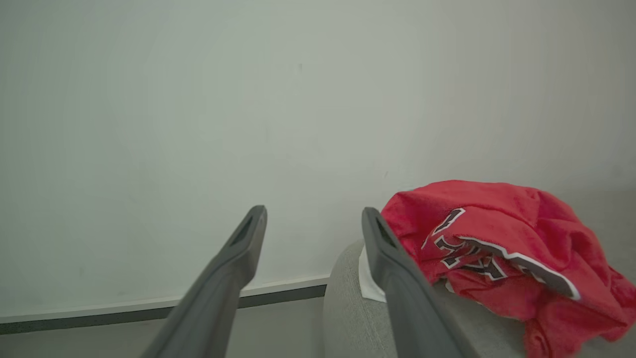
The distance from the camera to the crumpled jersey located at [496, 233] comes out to seventeen centimetres.
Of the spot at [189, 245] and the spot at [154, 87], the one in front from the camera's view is the spot at [154, 87].
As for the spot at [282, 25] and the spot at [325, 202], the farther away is the spot at [325, 202].
